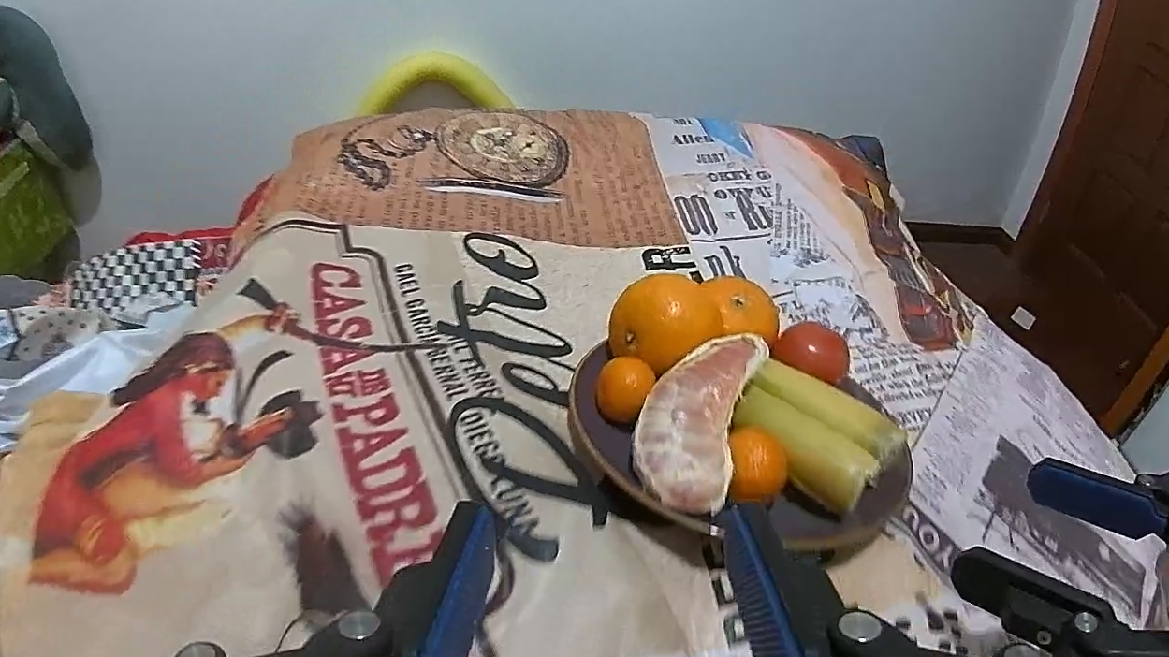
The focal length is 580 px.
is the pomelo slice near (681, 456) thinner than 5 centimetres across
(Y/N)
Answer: Y
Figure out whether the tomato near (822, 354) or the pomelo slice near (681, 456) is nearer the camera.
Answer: the pomelo slice
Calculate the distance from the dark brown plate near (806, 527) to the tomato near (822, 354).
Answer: 12.0 centimetres
